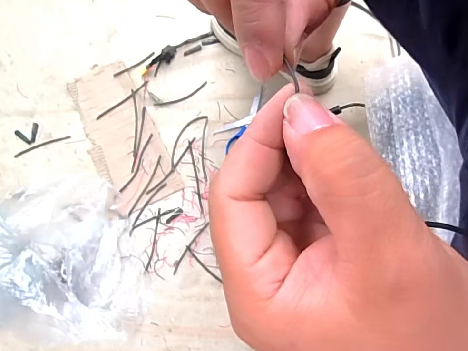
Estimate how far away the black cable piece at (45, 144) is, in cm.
71.3
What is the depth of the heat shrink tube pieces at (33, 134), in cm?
71.9
